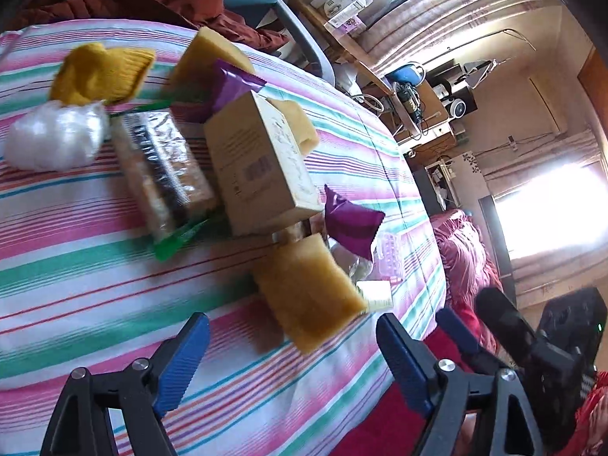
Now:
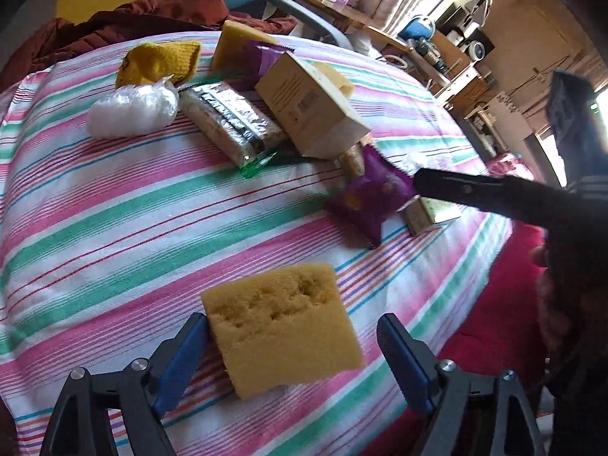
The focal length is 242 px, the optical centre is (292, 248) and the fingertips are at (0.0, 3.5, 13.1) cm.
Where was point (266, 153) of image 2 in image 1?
[189, 225]
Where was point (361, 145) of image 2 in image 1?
[307, 222]
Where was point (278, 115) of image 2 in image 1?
[218, 172]
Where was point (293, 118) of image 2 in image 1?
[234, 184]
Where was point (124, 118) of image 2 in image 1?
[38, 151]
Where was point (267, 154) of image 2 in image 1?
[190, 226]
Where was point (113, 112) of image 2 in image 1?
[27, 141]
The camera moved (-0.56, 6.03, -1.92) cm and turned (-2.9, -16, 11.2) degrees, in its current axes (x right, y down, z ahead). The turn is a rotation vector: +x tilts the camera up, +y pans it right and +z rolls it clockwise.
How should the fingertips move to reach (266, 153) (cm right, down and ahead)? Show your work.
Same point in image 1: (189, 225)
Lens distortion: too large to triangulate
Depth ~ 17.4 cm
Right of the camera ~ -2.0 cm
Down from the camera ~ -7.3 cm
Offset = (right, down, depth) - fingertips = (-2.0, -7.3, 17.4) - (0.0, 3.5, 13.1) = (-2.0, -10.8, 4.3) cm
Between the fingers? no
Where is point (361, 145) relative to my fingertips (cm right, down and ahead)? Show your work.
Same point in image 1: (307, 222)
Lens distortion: too large to triangulate
Depth ~ 21.7 cm
Right of the camera ~ 6.9 cm
Down from the camera ~ -10.2 cm
Offset = (right, down, depth) - fingertips = (6.9, -10.2, 21.7) - (0.0, 3.5, 13.1) = (6.9, -13.7, 8.6) cm
Between the fingers? no
